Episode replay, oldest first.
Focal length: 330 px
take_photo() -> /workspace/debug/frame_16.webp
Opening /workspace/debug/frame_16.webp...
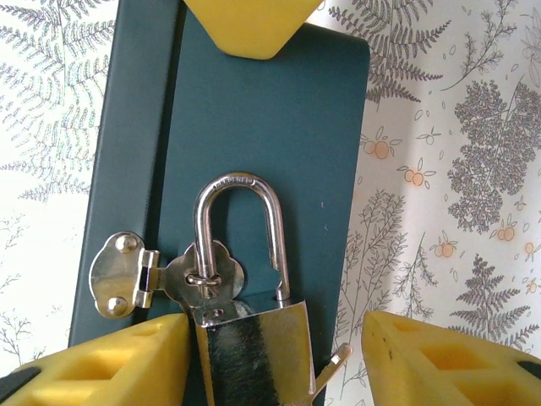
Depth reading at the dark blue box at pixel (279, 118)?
10.3 cm
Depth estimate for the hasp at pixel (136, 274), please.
9.1 cm
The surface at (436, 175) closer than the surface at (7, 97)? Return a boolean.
False
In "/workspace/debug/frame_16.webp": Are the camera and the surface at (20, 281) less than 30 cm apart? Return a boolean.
True
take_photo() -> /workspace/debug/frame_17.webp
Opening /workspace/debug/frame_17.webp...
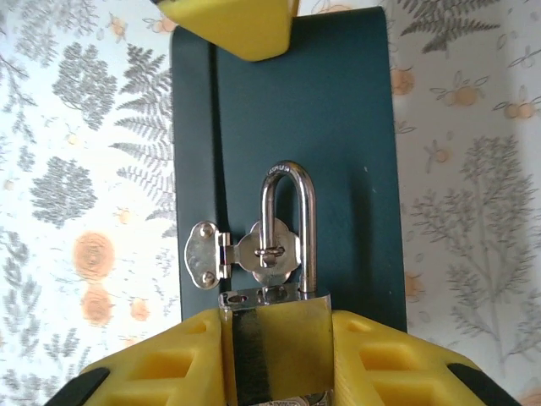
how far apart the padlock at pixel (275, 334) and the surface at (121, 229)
21.7 cm
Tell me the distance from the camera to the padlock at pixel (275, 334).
8.0 cm
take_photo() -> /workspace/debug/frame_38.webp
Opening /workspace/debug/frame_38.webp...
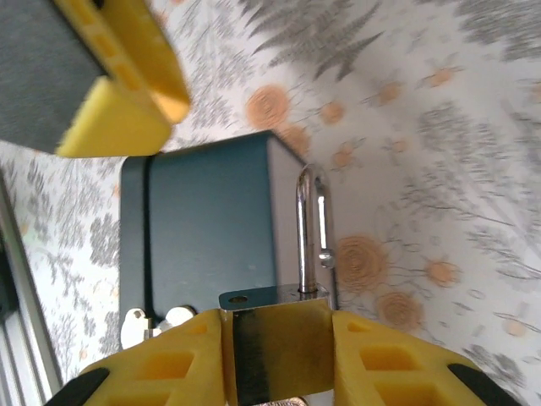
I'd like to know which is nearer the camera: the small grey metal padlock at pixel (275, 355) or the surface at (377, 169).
The small grey metal padlock at pixel (275, 355)
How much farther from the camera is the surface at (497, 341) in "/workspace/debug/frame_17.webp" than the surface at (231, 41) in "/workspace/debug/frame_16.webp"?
12.5 cm
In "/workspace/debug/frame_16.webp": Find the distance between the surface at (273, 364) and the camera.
9.0 cm
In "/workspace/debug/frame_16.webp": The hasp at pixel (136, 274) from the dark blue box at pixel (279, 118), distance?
6.2 cm
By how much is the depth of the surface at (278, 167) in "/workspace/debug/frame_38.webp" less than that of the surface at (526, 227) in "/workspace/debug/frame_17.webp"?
7.0 cm
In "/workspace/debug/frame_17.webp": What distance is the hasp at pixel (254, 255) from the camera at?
10.5 cm
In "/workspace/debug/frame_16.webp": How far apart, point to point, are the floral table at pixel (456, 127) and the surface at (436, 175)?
4.2 cm
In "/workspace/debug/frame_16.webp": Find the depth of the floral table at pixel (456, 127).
25.6 cm
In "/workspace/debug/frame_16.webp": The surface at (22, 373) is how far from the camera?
6.2 cm
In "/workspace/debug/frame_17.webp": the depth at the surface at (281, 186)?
11.0 cm
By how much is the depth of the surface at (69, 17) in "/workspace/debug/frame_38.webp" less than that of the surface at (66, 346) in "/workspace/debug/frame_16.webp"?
10.4 cm
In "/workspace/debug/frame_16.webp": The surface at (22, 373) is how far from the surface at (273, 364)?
5.6 cm
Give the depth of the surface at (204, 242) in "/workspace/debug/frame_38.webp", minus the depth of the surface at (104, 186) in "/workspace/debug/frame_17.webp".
-12.5 cm
